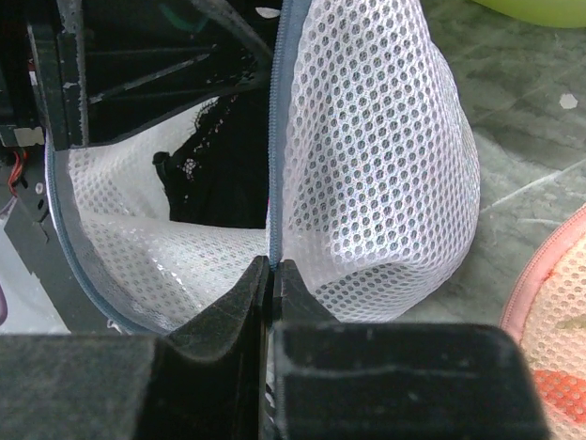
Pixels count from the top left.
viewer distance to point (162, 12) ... 0.11 m
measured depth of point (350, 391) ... 0.03 m
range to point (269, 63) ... 0.15 m
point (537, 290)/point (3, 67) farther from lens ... point (537, 290)
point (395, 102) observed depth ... 0.13 m
